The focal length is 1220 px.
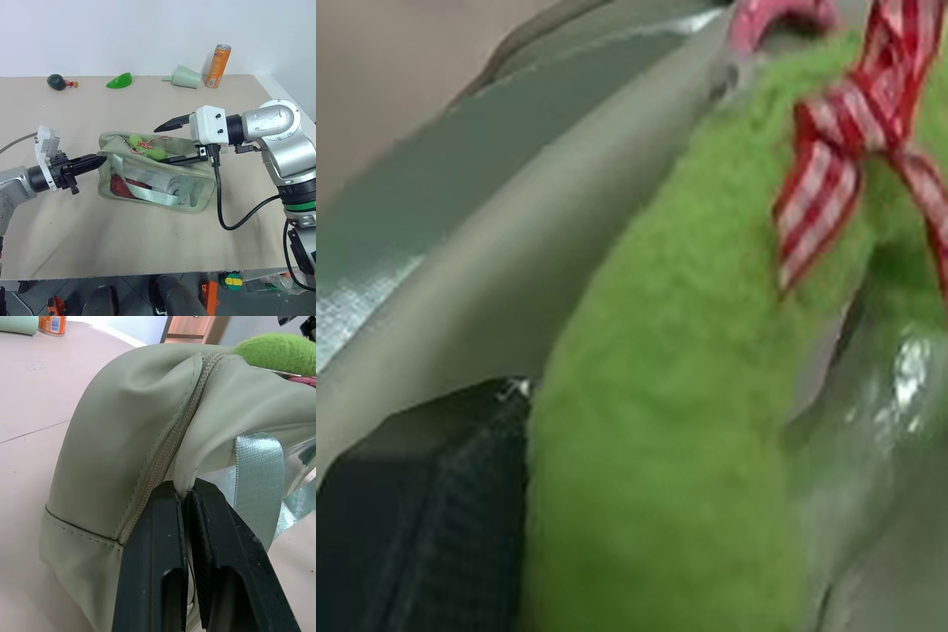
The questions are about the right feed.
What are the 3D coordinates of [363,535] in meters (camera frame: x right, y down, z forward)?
(-0.016, 0.013, 0.074)

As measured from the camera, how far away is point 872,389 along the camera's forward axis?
10.9cm

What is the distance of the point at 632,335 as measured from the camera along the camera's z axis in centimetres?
9.7

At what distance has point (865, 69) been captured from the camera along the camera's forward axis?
0.365ft

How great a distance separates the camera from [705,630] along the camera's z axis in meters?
0.09

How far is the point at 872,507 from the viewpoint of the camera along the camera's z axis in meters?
0.11

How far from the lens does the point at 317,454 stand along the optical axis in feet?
0.31

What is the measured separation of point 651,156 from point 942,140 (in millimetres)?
28

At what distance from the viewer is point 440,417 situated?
0.303 feet

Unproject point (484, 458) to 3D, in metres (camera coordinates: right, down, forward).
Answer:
(-0.010, 0.010, 0.089)

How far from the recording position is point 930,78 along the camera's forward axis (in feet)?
0.38

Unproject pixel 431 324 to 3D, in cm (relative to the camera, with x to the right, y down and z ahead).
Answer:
(-1.6, 0.1, 10.2)

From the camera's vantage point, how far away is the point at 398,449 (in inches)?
3.34
